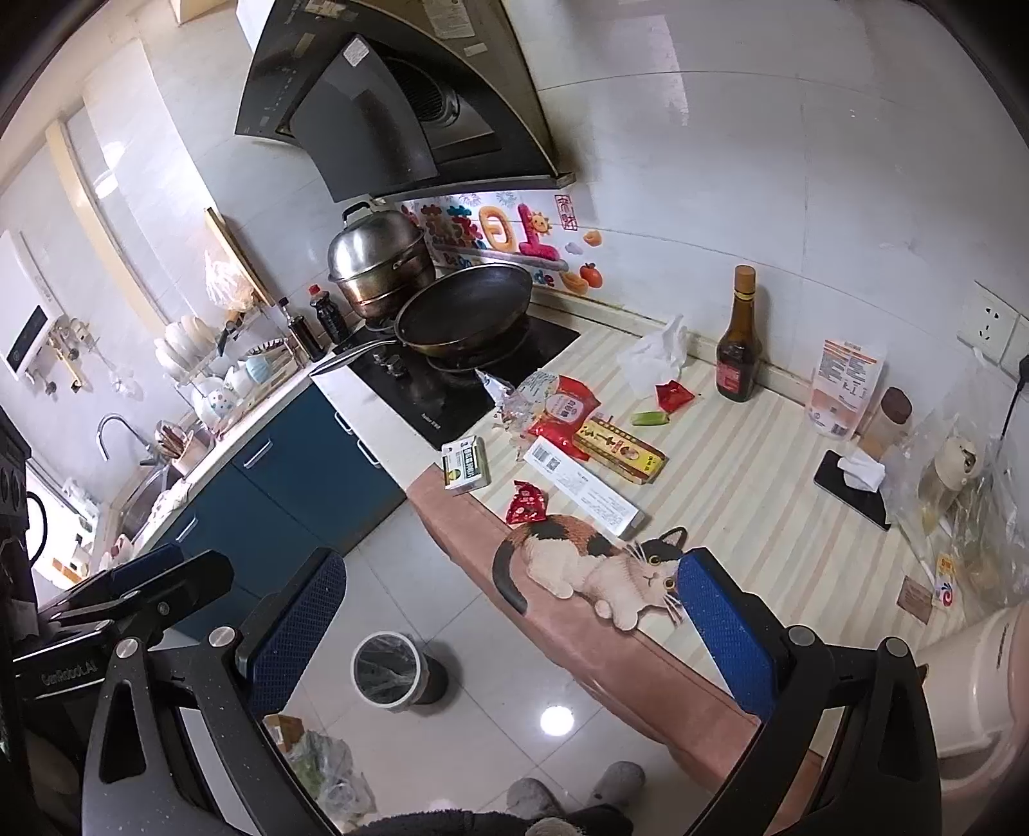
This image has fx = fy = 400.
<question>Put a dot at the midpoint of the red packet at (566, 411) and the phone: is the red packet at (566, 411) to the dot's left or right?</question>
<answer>Left</answer>
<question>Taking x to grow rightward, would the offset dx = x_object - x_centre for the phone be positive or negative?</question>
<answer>Positive</answer>
